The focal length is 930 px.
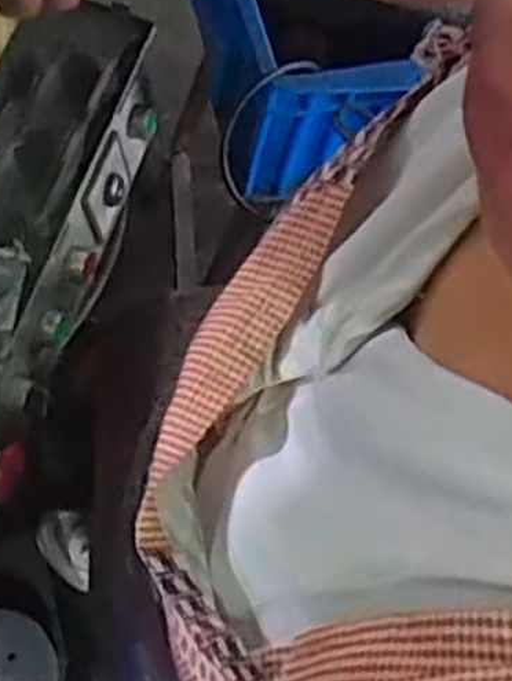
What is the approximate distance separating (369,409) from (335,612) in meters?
0.049

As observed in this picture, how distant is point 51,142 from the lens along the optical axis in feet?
2.000

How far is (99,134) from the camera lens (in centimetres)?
62.4

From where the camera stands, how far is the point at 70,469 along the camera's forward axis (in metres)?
1.101

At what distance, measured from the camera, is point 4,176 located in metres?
0.601

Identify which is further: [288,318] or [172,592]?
[288,318]

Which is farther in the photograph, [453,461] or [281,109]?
[281,109]

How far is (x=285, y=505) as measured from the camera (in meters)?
0.251

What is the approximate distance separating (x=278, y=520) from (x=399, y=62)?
0.493 meters

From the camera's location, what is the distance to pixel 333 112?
689 millimetres

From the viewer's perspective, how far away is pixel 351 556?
8.85 inches

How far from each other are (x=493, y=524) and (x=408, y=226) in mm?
93

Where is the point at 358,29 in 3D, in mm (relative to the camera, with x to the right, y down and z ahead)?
(79, -243, 732)

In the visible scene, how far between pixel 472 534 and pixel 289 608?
7.1 cm

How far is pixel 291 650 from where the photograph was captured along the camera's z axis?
24.2cm

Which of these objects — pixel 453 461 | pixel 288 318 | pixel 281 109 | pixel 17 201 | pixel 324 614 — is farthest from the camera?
pixel 281 109

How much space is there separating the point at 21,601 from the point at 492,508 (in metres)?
1.105

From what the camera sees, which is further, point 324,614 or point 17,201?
point 17,201

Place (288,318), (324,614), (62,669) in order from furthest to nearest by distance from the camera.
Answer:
(62,669)
(288,318)
(324,614)

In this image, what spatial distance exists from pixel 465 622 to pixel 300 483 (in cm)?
6.9

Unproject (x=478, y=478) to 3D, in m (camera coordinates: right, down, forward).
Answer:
(0.042, 0.026, 0.191)

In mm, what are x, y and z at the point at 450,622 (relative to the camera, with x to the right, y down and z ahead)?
(37, 55, 194)

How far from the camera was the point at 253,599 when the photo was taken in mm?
260
